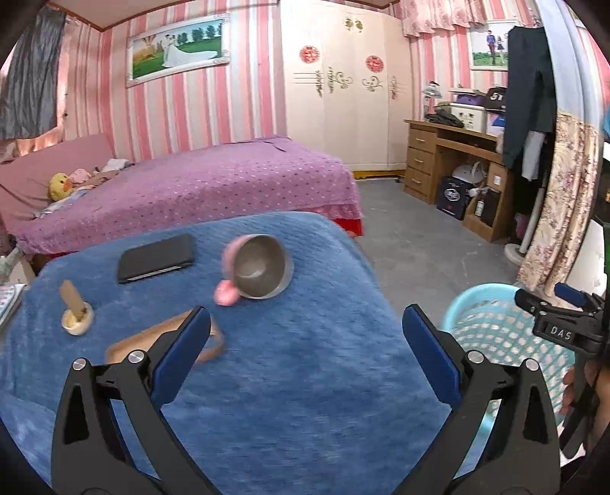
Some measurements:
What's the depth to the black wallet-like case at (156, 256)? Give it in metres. 0.345
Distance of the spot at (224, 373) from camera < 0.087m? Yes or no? no
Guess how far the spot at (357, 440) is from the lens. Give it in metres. 0.135
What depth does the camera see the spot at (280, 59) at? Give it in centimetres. 195.7
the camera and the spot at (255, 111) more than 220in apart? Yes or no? no
